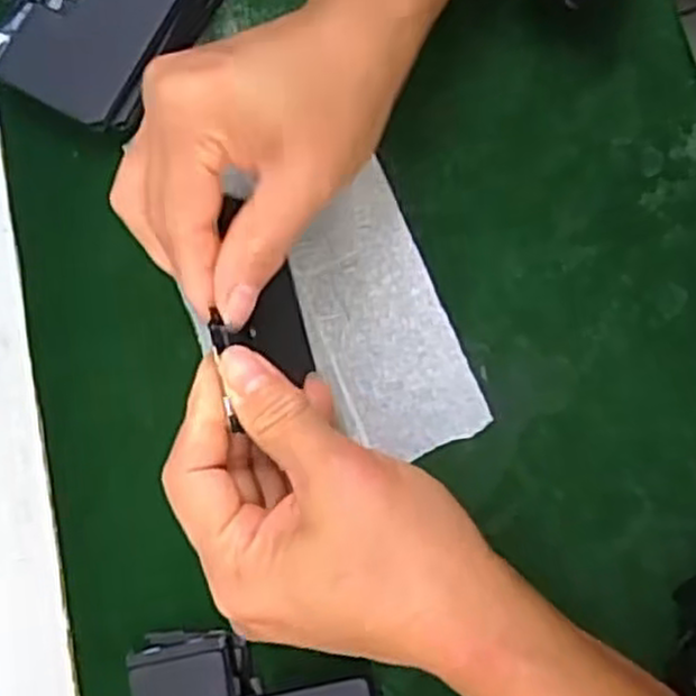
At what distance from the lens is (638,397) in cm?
31.4

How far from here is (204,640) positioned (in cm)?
33.1

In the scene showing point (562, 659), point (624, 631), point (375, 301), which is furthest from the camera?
point (375, 301)

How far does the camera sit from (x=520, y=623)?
0.247 metres

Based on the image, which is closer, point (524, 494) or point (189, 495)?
point (189, 495)

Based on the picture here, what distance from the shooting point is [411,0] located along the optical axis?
28.4 cm

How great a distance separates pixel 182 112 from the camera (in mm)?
262

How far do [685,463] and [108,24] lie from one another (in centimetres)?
29.5

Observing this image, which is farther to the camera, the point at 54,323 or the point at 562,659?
the point at 54,323

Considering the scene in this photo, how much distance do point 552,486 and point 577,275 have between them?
0.270ft

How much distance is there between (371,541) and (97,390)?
16.5cm

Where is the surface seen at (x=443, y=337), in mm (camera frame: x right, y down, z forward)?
(38, -4, 334)

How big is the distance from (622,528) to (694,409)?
5.2 cm

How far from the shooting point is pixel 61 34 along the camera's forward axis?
14.38 inches

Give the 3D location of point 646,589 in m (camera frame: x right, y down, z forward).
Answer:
(0.108, 0.087, 0.304)

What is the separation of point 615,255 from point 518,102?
0.076 m

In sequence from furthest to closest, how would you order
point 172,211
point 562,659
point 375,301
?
point 375,301
point 172,211
point 562,659

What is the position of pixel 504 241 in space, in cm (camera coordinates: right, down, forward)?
(6.3, -4.3, 33.5)

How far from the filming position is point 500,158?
34.0 centimetres

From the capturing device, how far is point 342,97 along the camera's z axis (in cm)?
27.4

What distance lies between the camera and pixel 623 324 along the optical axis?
0.318m

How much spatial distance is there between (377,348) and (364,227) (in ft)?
0.168

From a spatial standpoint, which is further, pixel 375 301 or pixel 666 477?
pixel 375 301
